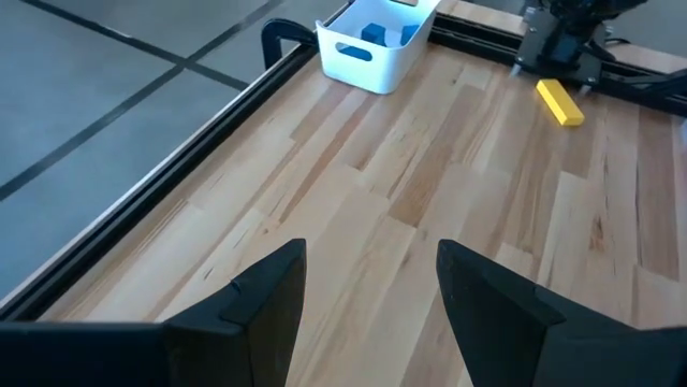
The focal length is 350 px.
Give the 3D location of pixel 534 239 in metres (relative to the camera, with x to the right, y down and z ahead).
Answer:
(0.209, 0.047, 0.384)

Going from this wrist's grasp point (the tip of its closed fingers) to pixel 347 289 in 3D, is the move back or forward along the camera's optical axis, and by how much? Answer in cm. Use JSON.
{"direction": "forward", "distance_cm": 23.7}

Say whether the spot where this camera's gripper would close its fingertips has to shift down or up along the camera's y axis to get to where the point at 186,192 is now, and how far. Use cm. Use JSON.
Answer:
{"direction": "up", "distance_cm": 2.4}

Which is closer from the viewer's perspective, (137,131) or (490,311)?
(490,311)

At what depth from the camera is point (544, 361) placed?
0.200 ft

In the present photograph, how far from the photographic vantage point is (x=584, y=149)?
46.7cm

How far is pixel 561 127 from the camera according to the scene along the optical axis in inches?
19.45

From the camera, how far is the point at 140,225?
1.252 feet

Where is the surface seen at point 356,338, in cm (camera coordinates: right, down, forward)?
(1.0, 13.0, 32.1)

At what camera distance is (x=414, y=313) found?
0.335 metres

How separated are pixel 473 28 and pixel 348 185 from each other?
410mm

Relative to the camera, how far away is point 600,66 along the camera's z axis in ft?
1.766

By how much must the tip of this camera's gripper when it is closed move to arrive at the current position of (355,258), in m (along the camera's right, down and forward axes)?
(0.000, 0.046, 0.257)

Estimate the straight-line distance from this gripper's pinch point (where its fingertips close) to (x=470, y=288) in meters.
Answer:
0.032

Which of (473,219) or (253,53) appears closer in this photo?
(473,219)

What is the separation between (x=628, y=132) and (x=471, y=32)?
296 mm

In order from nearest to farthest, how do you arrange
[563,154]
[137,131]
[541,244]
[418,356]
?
[418,356], [541,244], [563,154], [137,131]

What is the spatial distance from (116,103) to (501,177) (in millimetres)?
2029

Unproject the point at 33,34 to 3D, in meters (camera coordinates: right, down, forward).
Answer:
(-1.964, -1.018, 2.170)

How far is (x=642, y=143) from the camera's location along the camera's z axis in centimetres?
47.8

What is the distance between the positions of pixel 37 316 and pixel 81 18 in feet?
9.213

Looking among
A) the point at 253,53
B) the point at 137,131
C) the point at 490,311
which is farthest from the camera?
the point at 253,53

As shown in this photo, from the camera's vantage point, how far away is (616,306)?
0.341 meters

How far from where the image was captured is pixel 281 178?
0.426 meters

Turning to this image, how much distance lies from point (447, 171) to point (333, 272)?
19.7cm

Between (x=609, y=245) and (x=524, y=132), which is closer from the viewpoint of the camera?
(x=609, y=245)

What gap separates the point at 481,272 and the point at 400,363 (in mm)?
262
